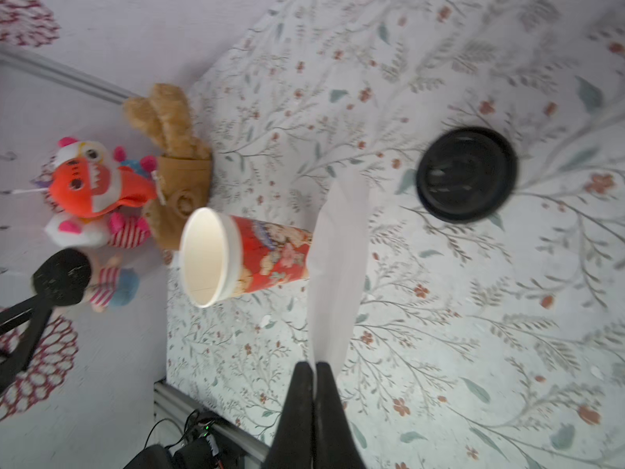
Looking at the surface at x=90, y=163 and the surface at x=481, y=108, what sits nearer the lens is the surface at x=481, y=108.
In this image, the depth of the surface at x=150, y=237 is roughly 75.9 cm.
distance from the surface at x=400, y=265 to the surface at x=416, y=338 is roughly 7.5 cm
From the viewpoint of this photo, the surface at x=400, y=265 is 30.5 cm away.
